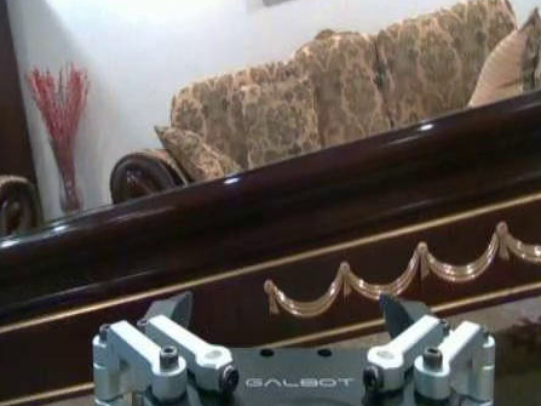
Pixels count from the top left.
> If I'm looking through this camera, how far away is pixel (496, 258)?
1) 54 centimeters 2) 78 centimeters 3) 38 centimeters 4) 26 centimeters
1
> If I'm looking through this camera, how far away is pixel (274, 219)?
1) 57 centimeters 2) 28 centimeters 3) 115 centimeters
1
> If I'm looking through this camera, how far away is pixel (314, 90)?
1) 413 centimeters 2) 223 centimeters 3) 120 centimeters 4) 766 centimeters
2
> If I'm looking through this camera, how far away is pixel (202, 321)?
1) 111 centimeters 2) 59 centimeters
2
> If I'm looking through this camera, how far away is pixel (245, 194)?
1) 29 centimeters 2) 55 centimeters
2
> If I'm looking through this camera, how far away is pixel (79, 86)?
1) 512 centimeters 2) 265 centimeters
2
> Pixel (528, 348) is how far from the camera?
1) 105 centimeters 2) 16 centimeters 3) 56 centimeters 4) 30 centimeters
1
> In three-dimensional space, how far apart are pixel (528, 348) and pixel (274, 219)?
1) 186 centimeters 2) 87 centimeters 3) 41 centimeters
2
